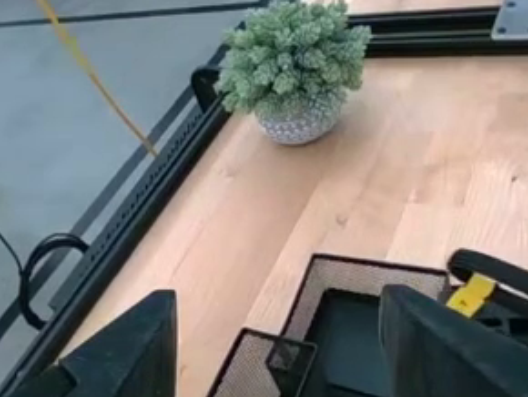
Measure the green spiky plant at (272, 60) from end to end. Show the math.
Actual span ≈ 13.7 cm
Opposite edges: (224, 60), (363, 60)
Span in the image = 363 − 224 = 139 px
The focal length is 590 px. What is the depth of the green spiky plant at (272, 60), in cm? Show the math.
Depth = focal length × actual span ÷ span in the image = 590 × 13.7 ÷ 139 = 58.2 cm
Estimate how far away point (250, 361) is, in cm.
36.4
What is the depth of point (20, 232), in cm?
225.5
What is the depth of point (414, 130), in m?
0.604
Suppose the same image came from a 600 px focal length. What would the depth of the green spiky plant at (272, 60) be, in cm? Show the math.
Depth = focal length × actual span ÷ span in the image = 600 × 13.7 ÷ 139 = 59.1 cm
